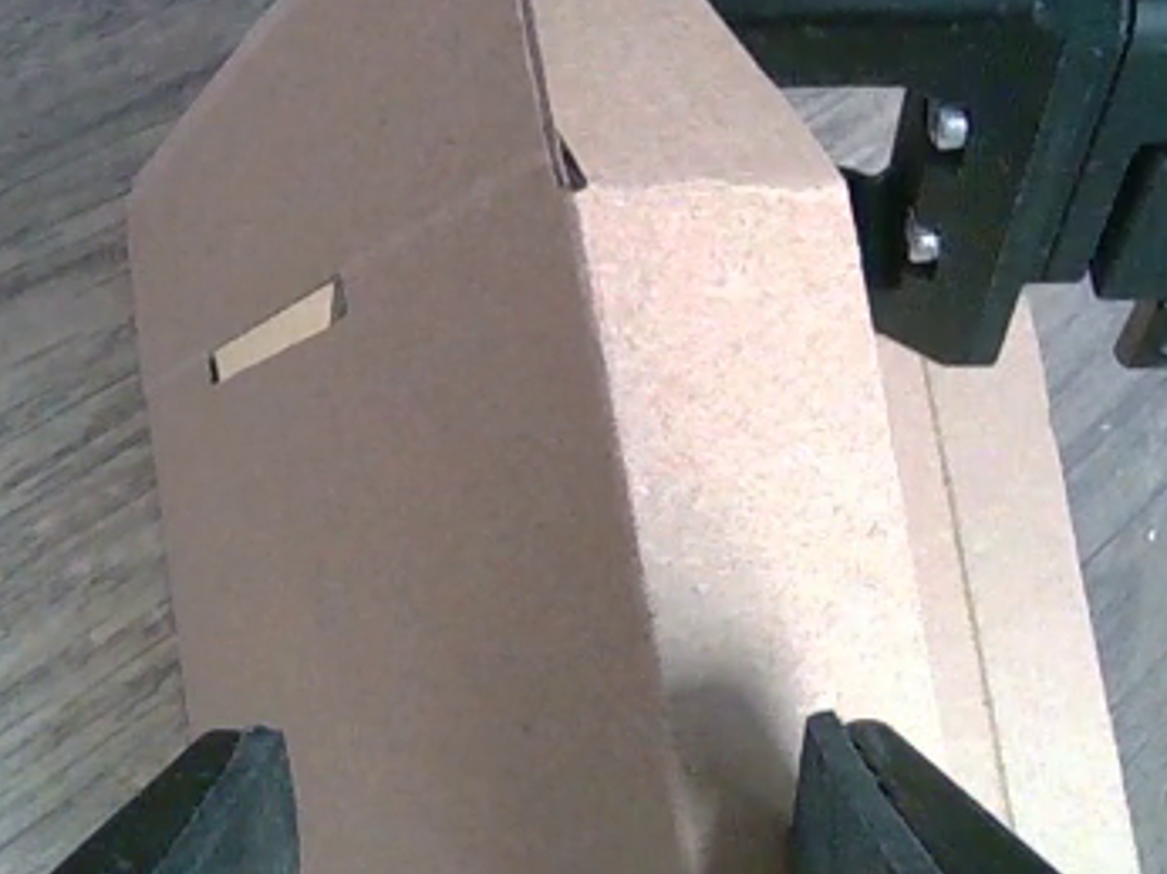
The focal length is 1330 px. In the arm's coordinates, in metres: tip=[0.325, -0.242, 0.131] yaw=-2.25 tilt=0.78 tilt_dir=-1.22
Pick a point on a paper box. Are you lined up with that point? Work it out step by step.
Paper box: pixel (558, 484)
Going straight down, the gripper lands at: (379, 761)
Offset right in the picture ≈ 0.003 m
Offset up in the picture ≈ 0.024 m
Picture right, in the arm's axes = (cos(yaw), sin(yaw)) = (cos(-2.25), sin(-2.25)) = (-0.628, -0.778)
Picture up, in the arm's axes = (-sin(yaw), cos(yaw)) = (0.778, -0.628)
Move = offset right × picture right + offset up × picture up = 0.003 × (-0.628, -0.778) + 0.024 × (0.778, -0.628) = (0.017, -0.017) m
Goal = tip + move = (0.325, -0.242) + (0.017, -0.017) = (0.342, -0.259) m
Length of the move = √(0.017² + (-0.017)²) = 0.024 m
Lined up (within 0.02 m)? 0.024 ≥ 0.02, so no
